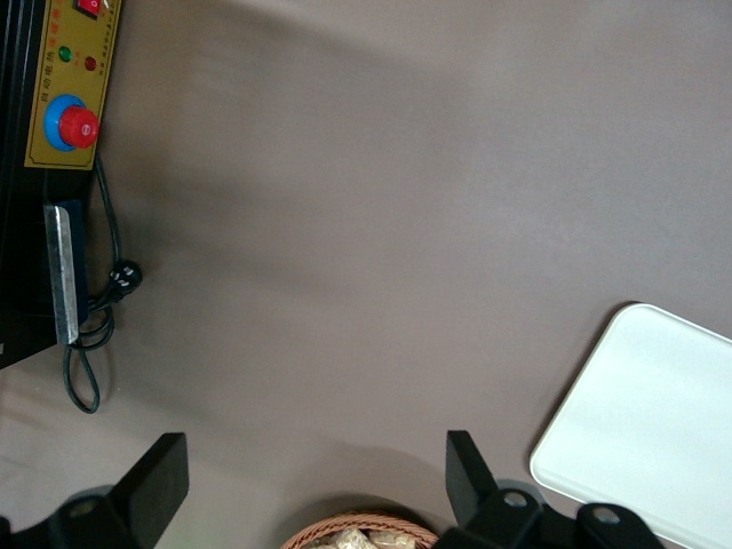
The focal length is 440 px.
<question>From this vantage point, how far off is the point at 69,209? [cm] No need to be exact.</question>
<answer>approximately 44 cm</answer>
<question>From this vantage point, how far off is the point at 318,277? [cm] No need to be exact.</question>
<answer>approximately 52 cm</answer>
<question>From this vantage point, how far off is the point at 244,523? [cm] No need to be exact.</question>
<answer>approximately 59 cm</answer>
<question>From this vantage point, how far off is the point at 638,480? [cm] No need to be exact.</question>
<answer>approximately 55 cm</answer>
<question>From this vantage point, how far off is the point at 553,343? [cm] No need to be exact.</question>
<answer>approximately 52 cm</answer>
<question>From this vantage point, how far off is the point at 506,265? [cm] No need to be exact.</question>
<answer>approximately 51 cm</answer>
